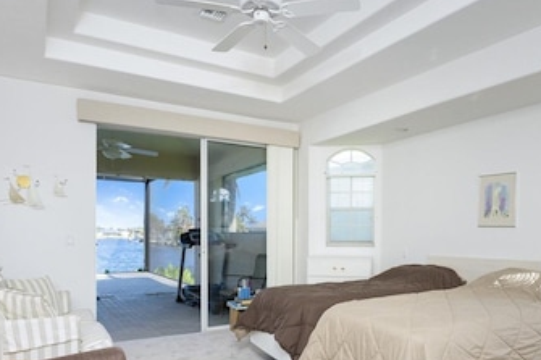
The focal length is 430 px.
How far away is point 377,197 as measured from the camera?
17.7 feet

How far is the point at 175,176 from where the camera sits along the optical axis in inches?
365

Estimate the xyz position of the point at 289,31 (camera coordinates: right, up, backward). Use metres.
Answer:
(0.17, 1.02, -3.19)

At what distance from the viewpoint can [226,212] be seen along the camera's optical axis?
18.6 feet

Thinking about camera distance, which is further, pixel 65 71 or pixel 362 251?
pixel 362 251

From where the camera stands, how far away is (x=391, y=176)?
17.3 ft

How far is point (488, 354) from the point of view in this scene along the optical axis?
2242 mm

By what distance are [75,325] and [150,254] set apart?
327 inches

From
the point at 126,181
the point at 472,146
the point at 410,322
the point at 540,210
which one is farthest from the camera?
the point at 126,181

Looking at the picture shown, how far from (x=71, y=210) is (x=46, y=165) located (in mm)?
500

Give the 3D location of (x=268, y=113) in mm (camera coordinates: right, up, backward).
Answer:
(27, 795, -5602)

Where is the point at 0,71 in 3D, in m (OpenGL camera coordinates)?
(-2.44, 0.95, -4.52)

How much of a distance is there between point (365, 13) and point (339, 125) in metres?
1.82

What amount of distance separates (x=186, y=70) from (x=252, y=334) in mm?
2711

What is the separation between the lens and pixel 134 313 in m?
6.36

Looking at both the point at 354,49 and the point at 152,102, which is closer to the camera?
the point at 354,49

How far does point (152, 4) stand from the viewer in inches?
152

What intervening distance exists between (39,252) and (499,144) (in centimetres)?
467

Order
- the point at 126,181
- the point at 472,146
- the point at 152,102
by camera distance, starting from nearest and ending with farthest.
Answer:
the point at 472,146
the point at 152,102
the point at 126,181

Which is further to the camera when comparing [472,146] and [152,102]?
[152,102]

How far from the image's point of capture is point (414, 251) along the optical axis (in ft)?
15.7

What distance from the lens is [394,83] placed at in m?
4.33

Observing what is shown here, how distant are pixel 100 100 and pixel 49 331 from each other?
284 centimetres
